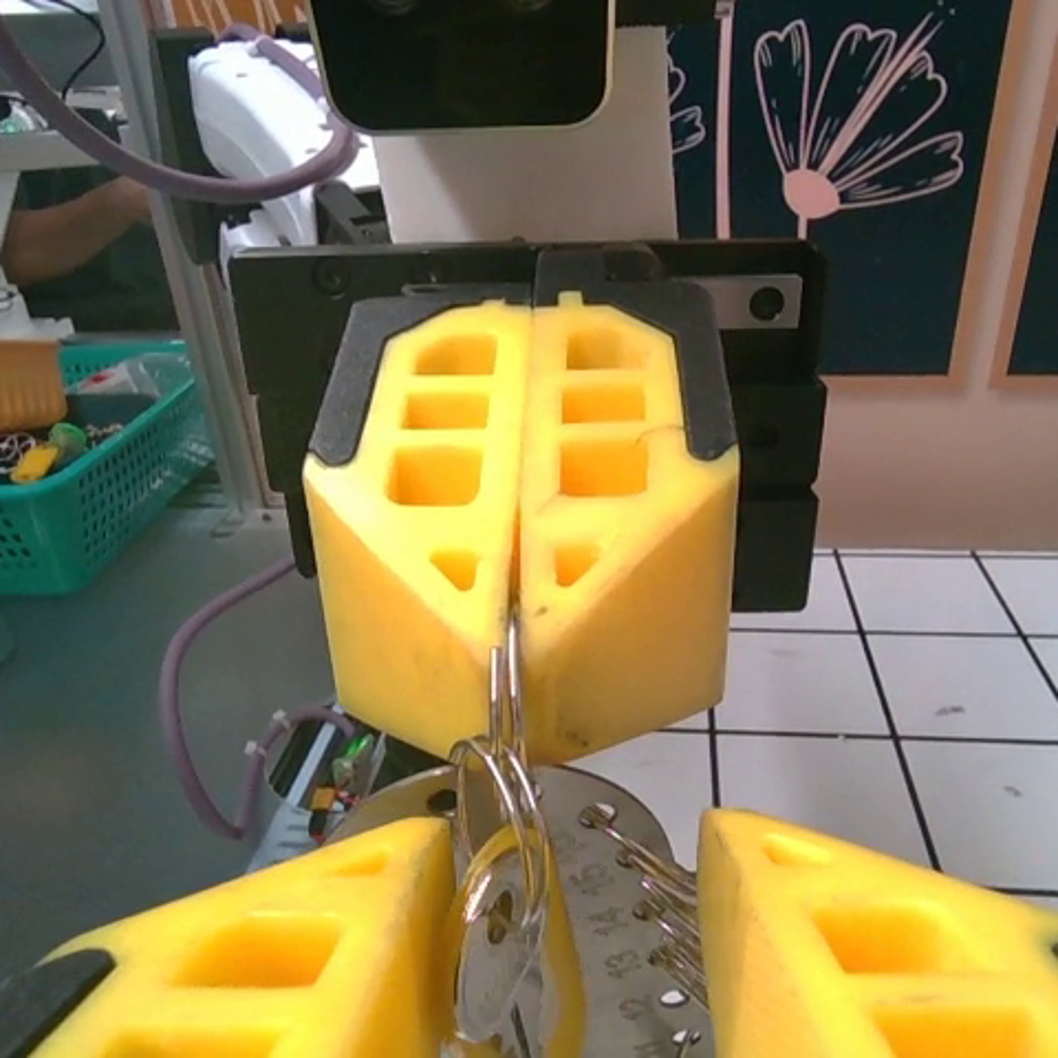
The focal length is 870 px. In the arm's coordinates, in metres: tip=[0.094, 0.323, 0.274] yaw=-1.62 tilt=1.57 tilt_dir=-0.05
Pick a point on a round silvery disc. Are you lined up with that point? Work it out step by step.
Round silvery disc: at (624, 871)
Spot straight below the gripper: (574, 859)
Error right in the picture ≈ 0.006 m
Error up in the picture ≈ 0.003 m
Picture right, in the arm's axes = (cos(yaw), sin(yaw)) = (cos(-1.62), sin(-1.62)) = (-0.049, -0.999)
Picture up, in the arm's axes = (-sin(yaw), cos(yaw)) = (0.999, -0.049)
Move = error right · picture right + error up · picture up = 0.006 · (-0.049, -0.999) + 0.003 · (0.999, -0.049) = (0.003, -0.006) m
Goal = tip + move = (0.094, 0.323) + (0.003, -0.006) = (0.097, 0.317) m
Distance to move = √(0.003² + (-0.006)²) = 0.007 m
Lined up (within 0.02 m)? 0.007 < 0.02, so yes
